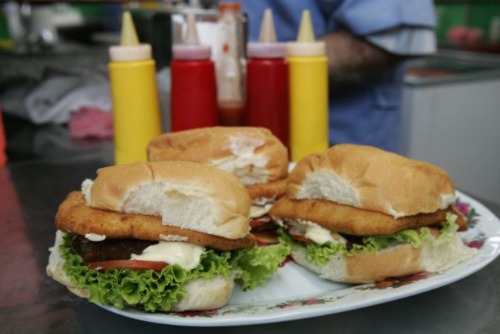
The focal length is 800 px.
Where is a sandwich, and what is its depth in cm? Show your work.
Pixel: (160, 238)
Opposite edges: (56, 236), (287, 250)
Apparent size = sqrt((287 - 56)**2 + (250 - 236)**2) = 231 px
Actual size ~ 15.8 cm
Depth = focal length * actual size / apparent size = 800 * 15.8 / 231 = 54.7 cm
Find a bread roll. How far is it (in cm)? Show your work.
Pixel: (194, 287)
Opposite edges: (48, 266), (229, 298)
Apparent size = sqrt((229 - 48)**2 + (298 - 266)**2) = 184 px
Actual size ~ 12.5 cm
Depth = focal length * actual size / apparent size = 800 * 12.5 / 184 = 54.3 cm
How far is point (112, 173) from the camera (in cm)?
55.9
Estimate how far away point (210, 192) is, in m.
0.545
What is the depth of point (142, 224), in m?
0.541
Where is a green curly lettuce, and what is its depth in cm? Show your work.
Pixel: (170, 276)
Opposite edges: (75, 283), (284, 258)
Apparent size = sqrt((284 - 75)**2 + (283 - 258)**2) = 210 px
Actual size ~ 14.0 cm
Depth = focal length * actual size / apparent size = 800 * 14.0 / 210 = 53.3 cm
